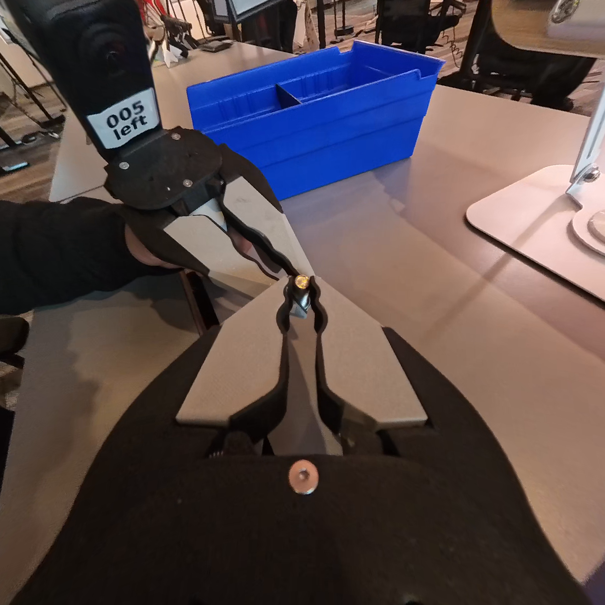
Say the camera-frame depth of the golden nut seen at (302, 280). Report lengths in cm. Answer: 13.9 centimeters or so.
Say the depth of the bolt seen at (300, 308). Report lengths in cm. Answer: 15.5 centimeters or so.
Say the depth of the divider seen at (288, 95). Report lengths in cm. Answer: 37.0 centimeters or so.
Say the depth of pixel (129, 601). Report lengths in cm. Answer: 3.6 centimeters or so.
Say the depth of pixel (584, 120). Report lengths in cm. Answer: 35.9 centimeters or so.
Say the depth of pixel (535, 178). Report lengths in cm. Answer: 29.2 centimeters or so.
